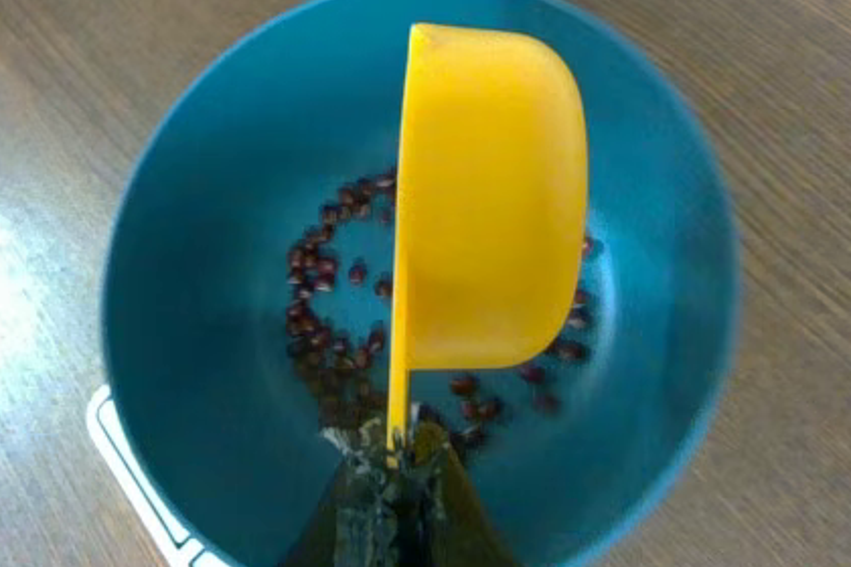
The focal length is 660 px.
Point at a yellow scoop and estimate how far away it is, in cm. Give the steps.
Pixel: (493, 126)
Opposite edges: (484, 367), (499, 31)
Size in the image = √((499 - 484)² + (367 - 31)²) = 336 px
Actual size ≈ 5.9 cm
Depth = focal length × actual size / size in the image = 660 × 5.9 / 336 = 11.6 cm
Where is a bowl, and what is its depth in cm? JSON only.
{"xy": [278, 130], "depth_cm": 22.6}
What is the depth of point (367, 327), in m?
0.230
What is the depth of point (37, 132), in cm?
34.4
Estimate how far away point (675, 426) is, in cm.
15.1
